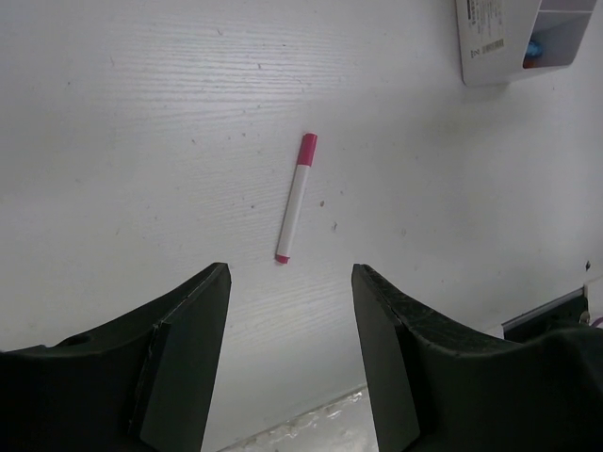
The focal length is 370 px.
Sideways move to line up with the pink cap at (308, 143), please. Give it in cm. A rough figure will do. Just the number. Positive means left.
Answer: -1
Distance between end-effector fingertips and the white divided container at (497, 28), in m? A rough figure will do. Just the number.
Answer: 0.38
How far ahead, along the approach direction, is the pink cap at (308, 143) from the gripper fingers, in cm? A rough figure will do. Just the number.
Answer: 20
